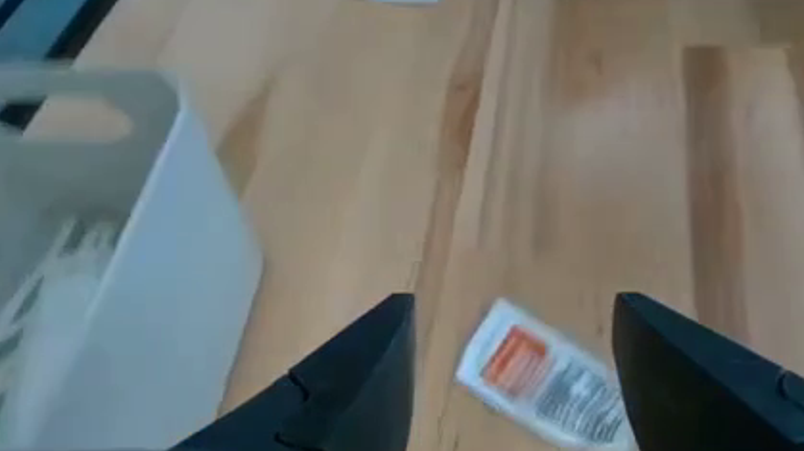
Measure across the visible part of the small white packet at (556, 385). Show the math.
Actual size ~ 3.1 cm
Opposite edges: (529, 429), (580, 349)
Size in the image = sqrt((580 - 529)**2 + (429 - 349)**2) = 95 px
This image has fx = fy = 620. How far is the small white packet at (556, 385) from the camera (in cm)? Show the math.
Distance from the camera = focal length * actual size / size in the image = 620 * 3.1 / 95 = 20.2 cm
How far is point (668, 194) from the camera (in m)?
0.237
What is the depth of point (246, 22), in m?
0.335
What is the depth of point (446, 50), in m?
0.301
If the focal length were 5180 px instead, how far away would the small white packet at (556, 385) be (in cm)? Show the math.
Distance from the camera = focal length * actual size / size in the image = 5180 * 3.1 / 95 = 169.0 cm
